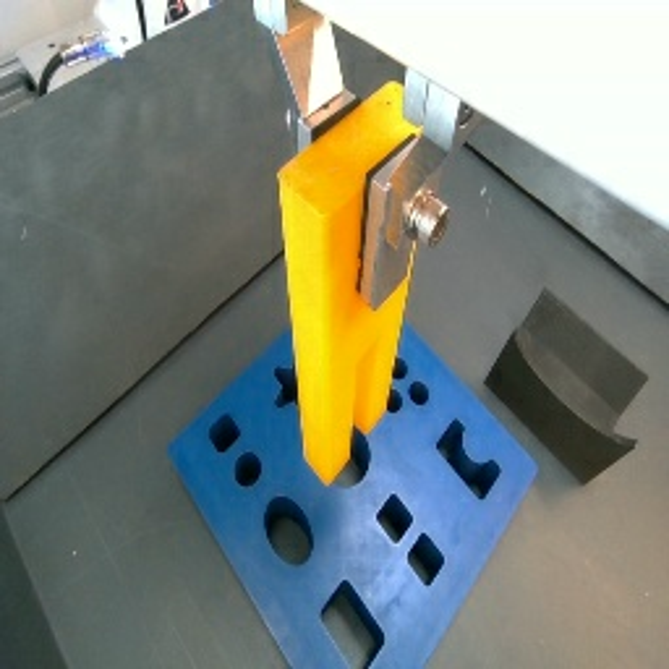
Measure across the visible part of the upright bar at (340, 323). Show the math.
Physical size ≈ 15.6 cm
Endpoints: (335, 477), (348, 116)
Size in pixels = √((348 − 335)² + (477 − 116)²) = 361 px
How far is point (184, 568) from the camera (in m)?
0.353
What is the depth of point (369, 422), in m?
0.245
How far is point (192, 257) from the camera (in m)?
0.427
